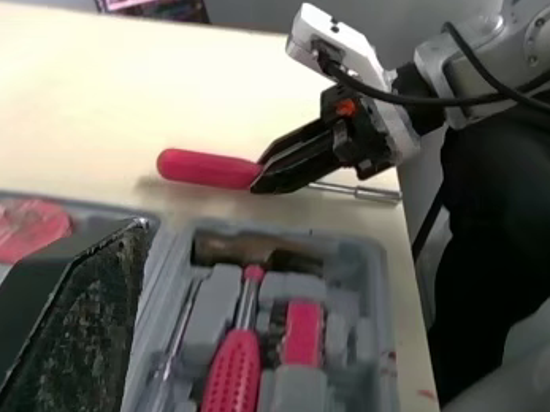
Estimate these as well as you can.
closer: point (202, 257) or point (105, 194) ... point (202, 257)
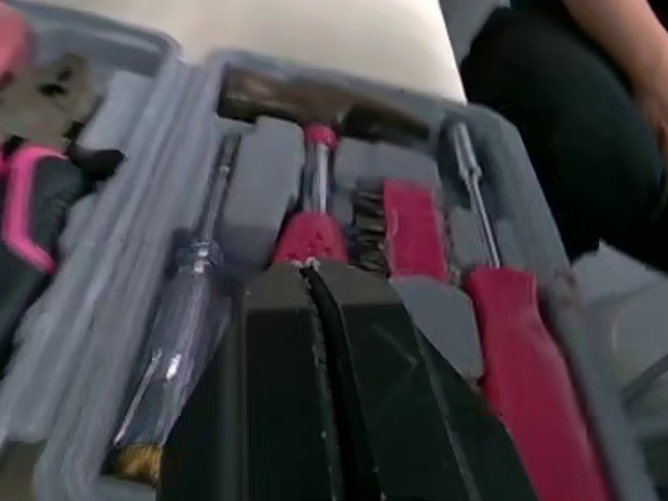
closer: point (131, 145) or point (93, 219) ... point (93, 219)
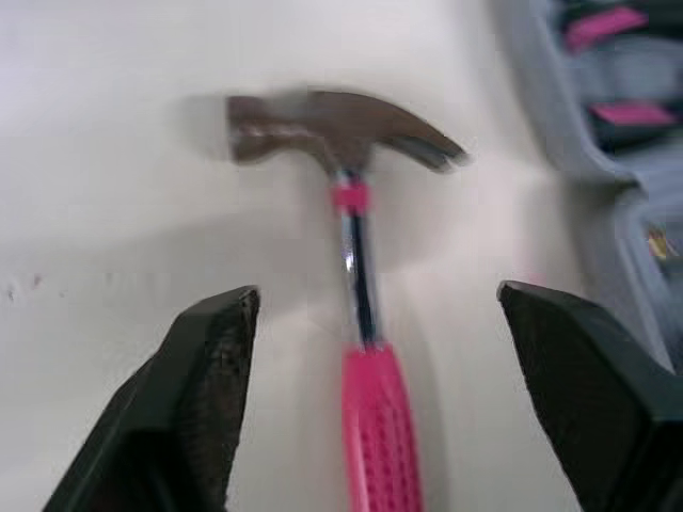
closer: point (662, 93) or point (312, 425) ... point (312, 425)
